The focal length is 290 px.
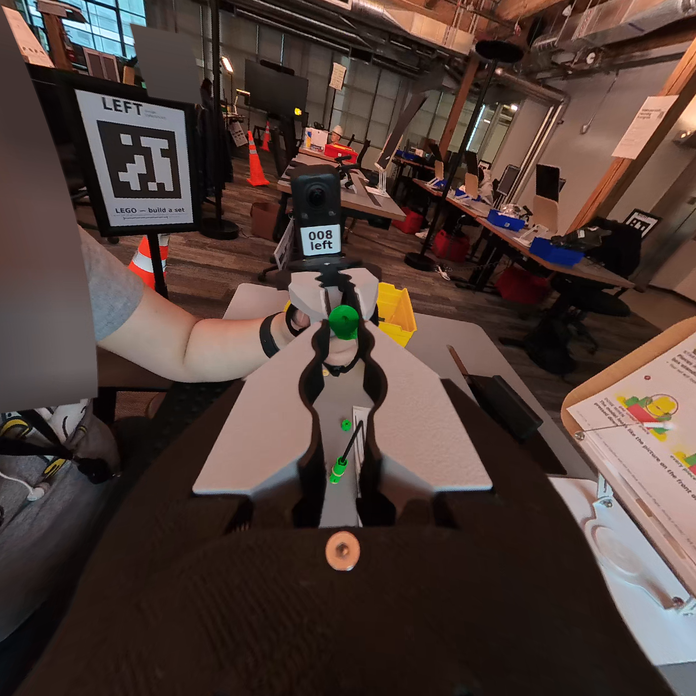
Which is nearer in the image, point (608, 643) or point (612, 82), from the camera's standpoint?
point (608, 643)

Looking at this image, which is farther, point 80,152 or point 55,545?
point 80,152

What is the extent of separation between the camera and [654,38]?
4.17 metres

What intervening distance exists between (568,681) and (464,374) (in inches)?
28.72

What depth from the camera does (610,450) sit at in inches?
15.23

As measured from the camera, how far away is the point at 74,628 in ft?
0.15

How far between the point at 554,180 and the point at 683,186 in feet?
16.70

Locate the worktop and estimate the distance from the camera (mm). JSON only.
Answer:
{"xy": [444, 339], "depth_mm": 836}

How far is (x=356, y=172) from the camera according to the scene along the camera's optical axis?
2.82 m

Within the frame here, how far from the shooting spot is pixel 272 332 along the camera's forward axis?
361mm

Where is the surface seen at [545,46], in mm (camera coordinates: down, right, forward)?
(-4400, 2880, 4268)

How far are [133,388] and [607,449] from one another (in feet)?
2.58

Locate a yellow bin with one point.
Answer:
[395,312]

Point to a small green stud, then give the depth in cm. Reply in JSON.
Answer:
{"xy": [346, 425], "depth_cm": 50.5}

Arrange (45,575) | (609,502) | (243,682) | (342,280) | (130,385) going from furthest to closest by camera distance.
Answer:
(130,385) > (609,502) > (45,575) > (342,280) > (243,682)

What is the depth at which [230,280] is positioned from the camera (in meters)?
2.23

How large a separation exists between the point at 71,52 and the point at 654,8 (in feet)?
21.36

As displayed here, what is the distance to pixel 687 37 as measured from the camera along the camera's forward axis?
383.4cm

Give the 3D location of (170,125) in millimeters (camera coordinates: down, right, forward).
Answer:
(-518, -412, 678)

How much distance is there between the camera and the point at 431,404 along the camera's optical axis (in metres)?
0.09
